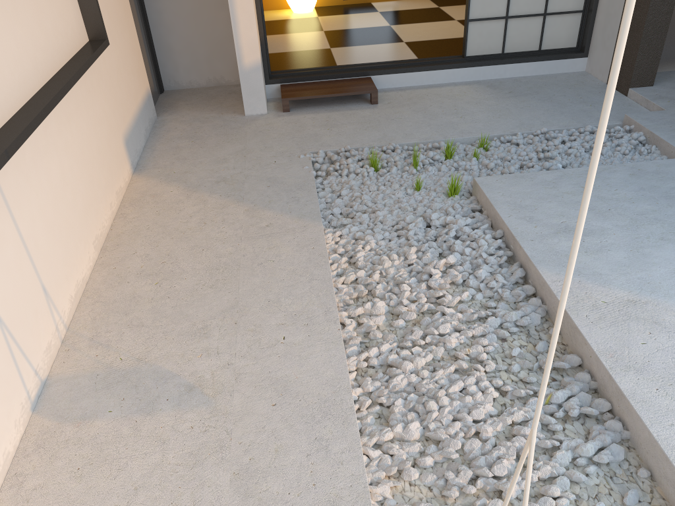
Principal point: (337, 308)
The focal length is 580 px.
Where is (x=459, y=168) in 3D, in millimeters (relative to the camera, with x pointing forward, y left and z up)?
(3362, -706, 807)

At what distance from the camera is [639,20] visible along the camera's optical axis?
3.91 meters

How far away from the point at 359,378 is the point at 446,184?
60.3 inches

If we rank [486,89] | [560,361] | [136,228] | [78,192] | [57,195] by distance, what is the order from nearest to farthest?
[560,361], [57,195], [78,192], [136,228], [486,89]

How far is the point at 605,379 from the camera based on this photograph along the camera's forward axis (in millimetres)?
1916

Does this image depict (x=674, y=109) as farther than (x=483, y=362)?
Yes

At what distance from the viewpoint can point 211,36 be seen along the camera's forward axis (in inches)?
183

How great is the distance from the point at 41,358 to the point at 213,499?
0.89 metres

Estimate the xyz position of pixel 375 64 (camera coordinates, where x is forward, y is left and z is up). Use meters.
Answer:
(4.61, -0.30, 1.93)

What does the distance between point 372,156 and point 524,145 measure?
1.02m

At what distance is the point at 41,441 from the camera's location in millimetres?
1862

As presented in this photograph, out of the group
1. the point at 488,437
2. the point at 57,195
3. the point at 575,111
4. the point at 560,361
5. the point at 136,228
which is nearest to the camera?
the point at 488,437

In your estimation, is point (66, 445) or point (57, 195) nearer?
point (66, 445)

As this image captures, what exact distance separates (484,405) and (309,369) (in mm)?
608

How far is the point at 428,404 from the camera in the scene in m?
1.90

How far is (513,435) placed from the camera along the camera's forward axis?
6.06 feet

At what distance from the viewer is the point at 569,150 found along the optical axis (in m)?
3.41

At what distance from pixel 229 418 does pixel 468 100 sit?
10.8 feet

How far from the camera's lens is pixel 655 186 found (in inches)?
114

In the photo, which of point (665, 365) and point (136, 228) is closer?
point (665, 365)

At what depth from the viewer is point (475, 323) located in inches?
89.6

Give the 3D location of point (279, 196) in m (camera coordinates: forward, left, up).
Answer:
(3.16, 0.32, 0.61)

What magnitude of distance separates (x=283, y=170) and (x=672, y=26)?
3174 millimetres
